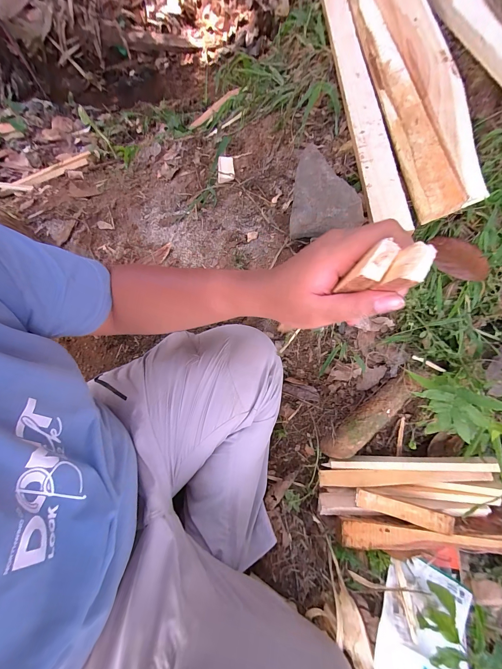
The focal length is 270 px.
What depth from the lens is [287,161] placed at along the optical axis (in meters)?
0.607

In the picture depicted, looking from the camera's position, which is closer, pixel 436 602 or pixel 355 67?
pixel 436 602

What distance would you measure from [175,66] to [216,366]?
2.623m

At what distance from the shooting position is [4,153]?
1.196m

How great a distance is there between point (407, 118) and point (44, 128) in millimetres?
1603

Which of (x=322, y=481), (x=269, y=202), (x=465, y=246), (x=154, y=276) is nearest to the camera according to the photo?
(x=154, y=276)

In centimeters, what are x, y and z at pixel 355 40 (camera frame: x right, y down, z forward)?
(22.6, -64.0, 62.4)

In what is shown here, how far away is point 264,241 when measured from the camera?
22.20 inches

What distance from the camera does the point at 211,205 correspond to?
63.3 centimetres

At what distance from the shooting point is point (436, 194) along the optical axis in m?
0.449

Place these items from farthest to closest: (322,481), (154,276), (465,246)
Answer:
(322,481), (465,246), (154,276)

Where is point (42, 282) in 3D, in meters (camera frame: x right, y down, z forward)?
(-0.224, -0.055, 0.287)

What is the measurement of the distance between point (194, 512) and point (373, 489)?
33.8 cm

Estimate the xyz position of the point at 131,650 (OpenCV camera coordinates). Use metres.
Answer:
(-0.139, 0.367, 0.298)

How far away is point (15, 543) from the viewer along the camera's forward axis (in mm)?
194

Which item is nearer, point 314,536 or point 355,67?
point 314,536

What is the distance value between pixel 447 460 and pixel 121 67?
9.657 feet

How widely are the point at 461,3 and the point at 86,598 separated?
110.2 cm

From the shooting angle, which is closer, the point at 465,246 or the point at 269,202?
the point at 465,246

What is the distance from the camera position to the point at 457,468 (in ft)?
1.645

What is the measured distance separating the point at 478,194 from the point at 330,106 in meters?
0.364

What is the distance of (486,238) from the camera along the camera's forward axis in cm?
44.6

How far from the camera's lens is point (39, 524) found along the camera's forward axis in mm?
218
